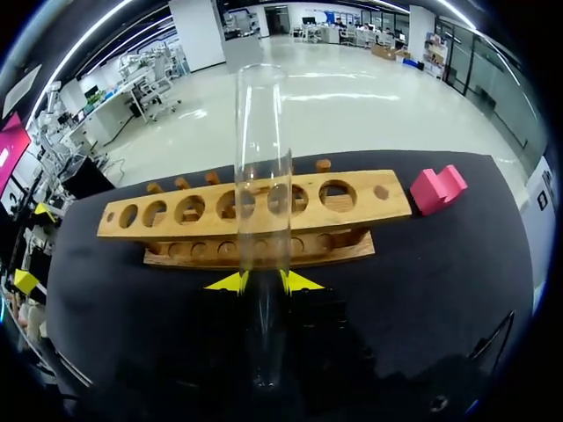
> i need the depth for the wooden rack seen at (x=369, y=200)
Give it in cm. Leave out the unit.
9.6
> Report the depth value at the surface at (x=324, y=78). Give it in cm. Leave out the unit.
227.0
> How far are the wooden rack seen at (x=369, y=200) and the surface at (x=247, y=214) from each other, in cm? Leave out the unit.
6.8
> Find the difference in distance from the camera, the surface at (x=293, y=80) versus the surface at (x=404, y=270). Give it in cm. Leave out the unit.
215.1
